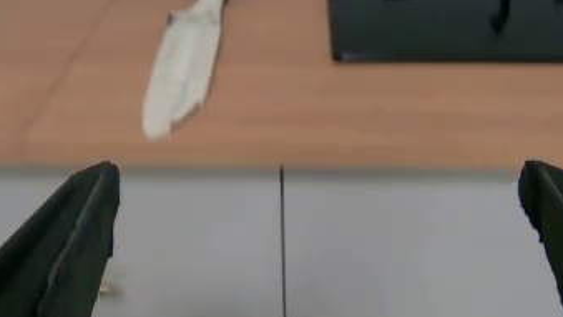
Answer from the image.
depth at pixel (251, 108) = 0.332 metres.
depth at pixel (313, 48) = 0.385 metres.
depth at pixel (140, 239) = 0.374 metres.
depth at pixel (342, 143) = 0.308 metres.
